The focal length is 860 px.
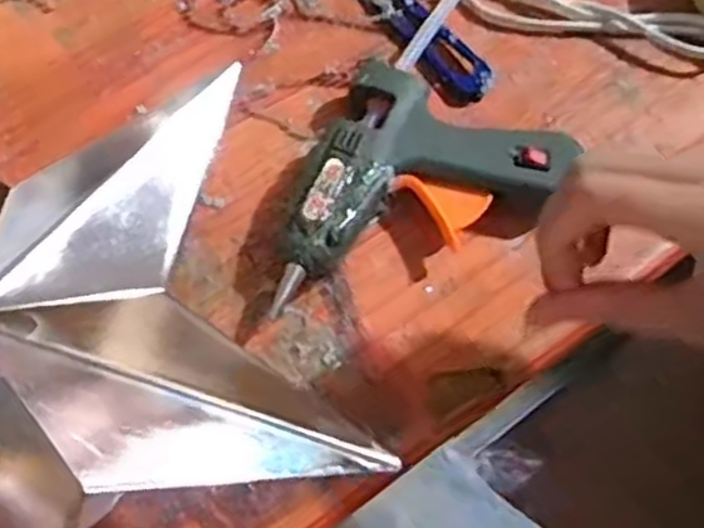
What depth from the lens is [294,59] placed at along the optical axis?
0.442 m

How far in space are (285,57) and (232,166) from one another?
2.90 inches

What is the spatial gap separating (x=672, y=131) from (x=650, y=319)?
0.179 m

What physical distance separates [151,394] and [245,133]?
0.595 ft

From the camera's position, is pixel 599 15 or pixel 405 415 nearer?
pixel 405 415

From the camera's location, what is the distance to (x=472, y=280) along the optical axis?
15.20 inches

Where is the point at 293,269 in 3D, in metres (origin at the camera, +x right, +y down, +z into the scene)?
(-0.025, 0.002, 0.364)

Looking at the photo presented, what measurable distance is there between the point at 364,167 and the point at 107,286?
138mm

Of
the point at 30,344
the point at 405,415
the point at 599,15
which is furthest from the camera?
the point at 599,15

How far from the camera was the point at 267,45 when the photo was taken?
446 millimetres

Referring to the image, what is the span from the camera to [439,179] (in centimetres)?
39.3

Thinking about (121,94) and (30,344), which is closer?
(30,344)

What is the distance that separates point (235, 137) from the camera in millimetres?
415

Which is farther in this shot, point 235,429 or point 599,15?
point 599,15

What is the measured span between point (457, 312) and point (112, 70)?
21.4 cm

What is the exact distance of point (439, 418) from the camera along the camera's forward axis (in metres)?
0.361

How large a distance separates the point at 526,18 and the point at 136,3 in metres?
0.210

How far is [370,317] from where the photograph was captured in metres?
0.378

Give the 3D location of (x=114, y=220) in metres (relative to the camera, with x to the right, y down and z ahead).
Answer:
(-0.083, -0.015, 0.296)

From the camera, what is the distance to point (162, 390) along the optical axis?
10.65 inches

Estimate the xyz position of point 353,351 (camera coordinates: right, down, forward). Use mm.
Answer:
(0, 37, 369)

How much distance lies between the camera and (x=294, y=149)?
16.31 inches

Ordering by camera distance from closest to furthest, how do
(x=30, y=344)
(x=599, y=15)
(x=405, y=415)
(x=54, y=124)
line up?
(x=30, y=344) → (x=405, y=415) → (x=54, y=124) → (x=599, y=15)
